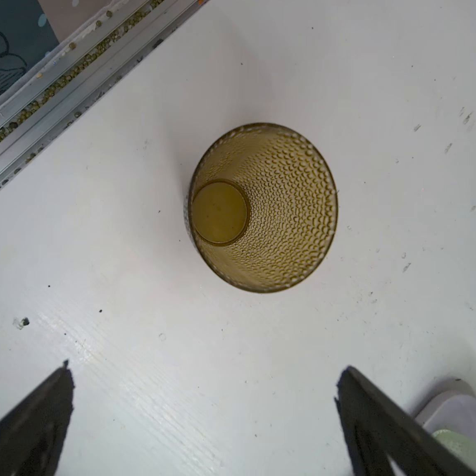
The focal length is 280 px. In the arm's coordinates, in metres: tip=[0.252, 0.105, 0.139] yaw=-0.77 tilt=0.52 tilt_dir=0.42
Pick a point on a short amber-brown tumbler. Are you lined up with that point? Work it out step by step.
Short amber-brown tumbler: pixel (262, 204)
Going straight down, the gripper lands at: (167, 292)
Offset right in the image ≈ 0.070 m
Offset up in the image ≈ 0.065 m
Image right, in the arm's axes = (cos(yaw), sin(yaw)) = (cos(-0.77), sin(-0.77)) = (0.718, -0.696)
Image up, in the arm's axes = (-sin(yaw), cos(yaw)) = (0.696, 0.718)
Move = offset right · image right + offset up · image up = 0.070 · (0.718, -0.696) + 0.065 · (0.696, 0.718) = (0.096, -0.002) m
Target = tip + move = (0.252, 0.105) + (0.096, -0.002) = (0.348, 0.103) m
Length of the move = √(0.096² + (-0.002)²) = 0.096 m
Lined up (within 0.02 m)? 0.096 ≥ 0.02, so no
